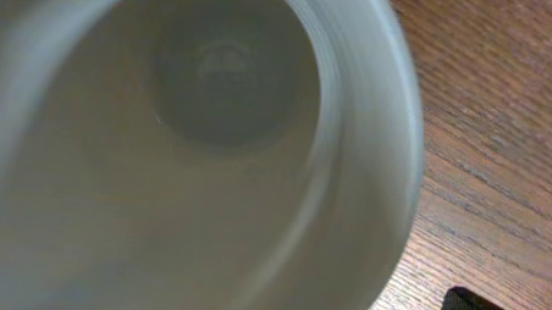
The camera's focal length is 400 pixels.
The actual distance between point (410, 26) and point (243, 25) is close to 5.1 cm.
Measured from the camera, point (446, 162) is 13.5 cm away.
From the viewpoint of this photo, point (410, 26) is 12.2 cm away.
From point (380, 304) to point (204, 140) it is 9.5 cm.
